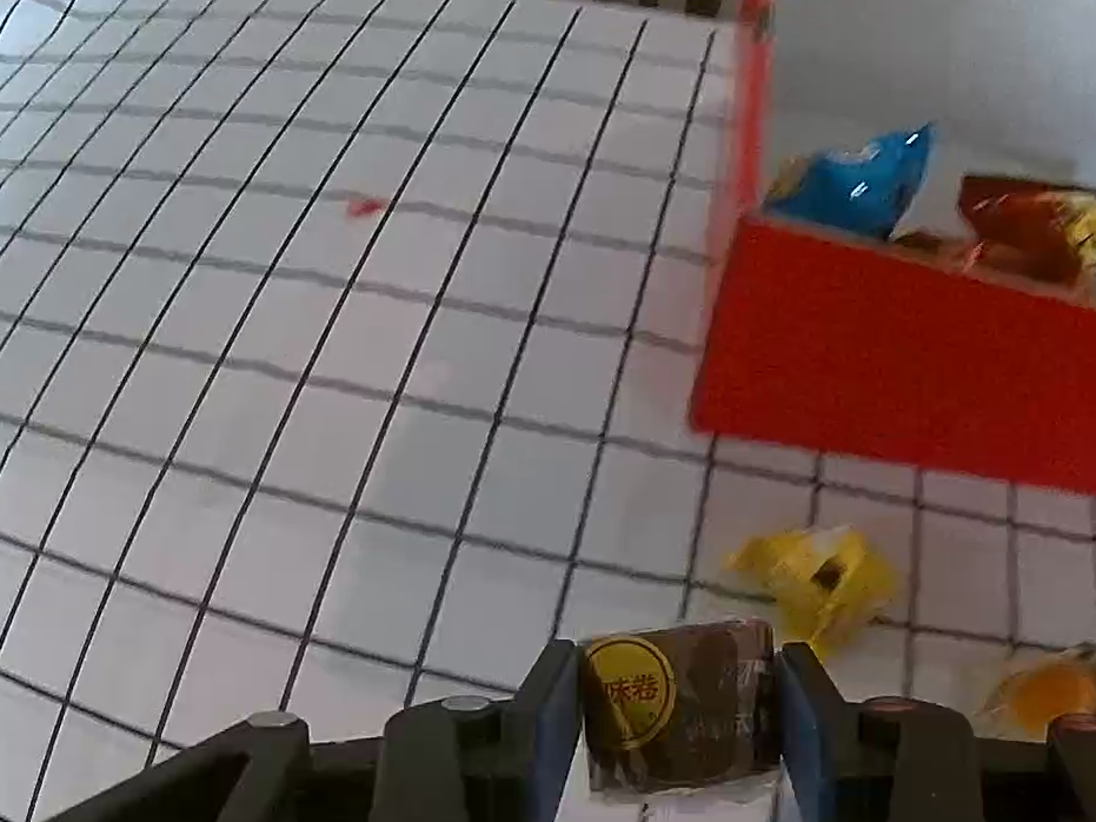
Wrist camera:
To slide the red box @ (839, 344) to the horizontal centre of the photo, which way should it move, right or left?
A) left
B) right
A)
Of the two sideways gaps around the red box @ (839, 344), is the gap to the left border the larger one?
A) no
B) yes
B)
